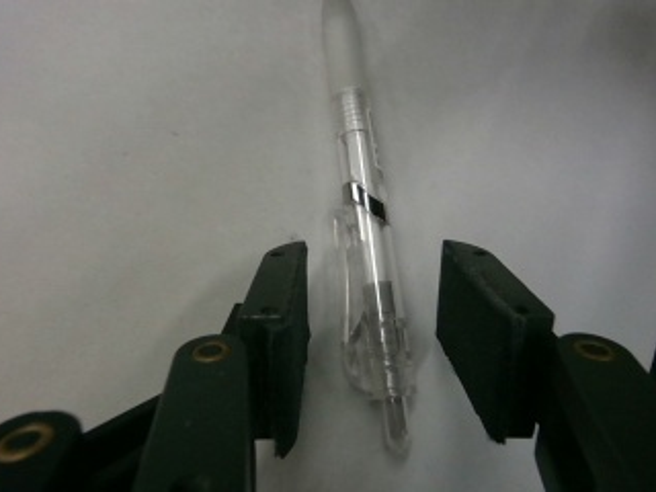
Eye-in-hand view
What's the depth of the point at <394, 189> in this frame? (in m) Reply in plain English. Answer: Depth: 0.131 metres.
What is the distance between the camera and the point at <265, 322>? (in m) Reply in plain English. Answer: Around 0.070 metres.
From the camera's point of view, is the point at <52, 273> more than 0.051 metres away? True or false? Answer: true
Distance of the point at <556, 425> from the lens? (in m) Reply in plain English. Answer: The depth is 0.064 metres.
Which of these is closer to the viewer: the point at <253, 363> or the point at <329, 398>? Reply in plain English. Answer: It looks like the point at <253, 363> is nearer.
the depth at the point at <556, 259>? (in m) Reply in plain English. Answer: It's roughly 0.127 metres from the lens.
